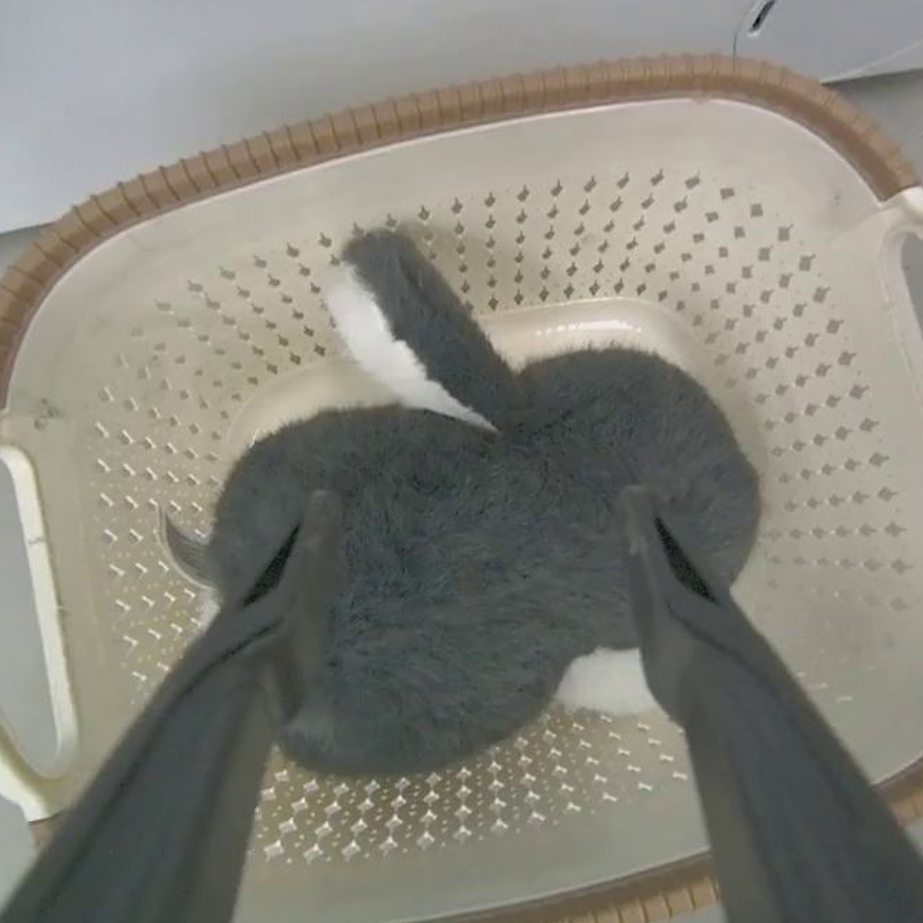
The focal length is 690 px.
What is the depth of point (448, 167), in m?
0.237
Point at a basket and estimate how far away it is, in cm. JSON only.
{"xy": [448, 109], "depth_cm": 21.5}
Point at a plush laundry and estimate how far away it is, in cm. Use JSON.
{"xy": [491, 602], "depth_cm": 22.9}
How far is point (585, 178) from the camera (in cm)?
25.1
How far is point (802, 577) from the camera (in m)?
0.297
